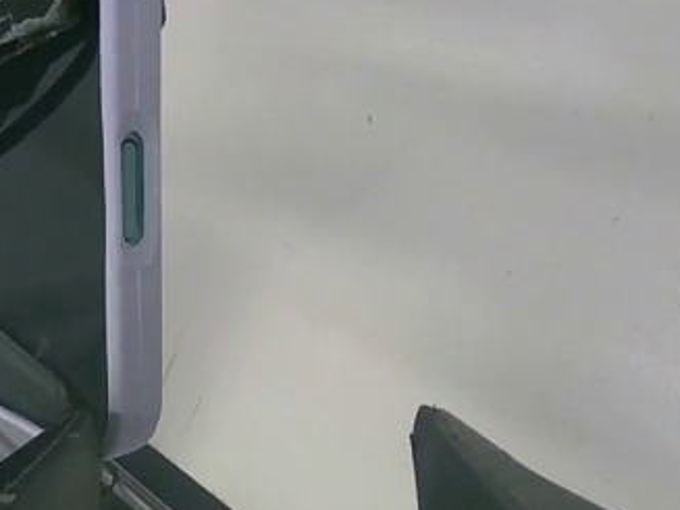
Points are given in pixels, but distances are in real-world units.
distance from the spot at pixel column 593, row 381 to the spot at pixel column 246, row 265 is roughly 252 millimetres
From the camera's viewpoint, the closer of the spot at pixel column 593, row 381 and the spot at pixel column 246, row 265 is the spot at pixel column 593, row 381.
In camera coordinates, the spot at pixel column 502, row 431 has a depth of 435 millimetres.
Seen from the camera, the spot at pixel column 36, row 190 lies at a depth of 151 millimetres.
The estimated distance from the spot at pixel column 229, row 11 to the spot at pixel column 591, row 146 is 317 millimetres.
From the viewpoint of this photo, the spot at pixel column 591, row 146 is 445 millimetres away.
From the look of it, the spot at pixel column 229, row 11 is 637 millimetres from the camera.
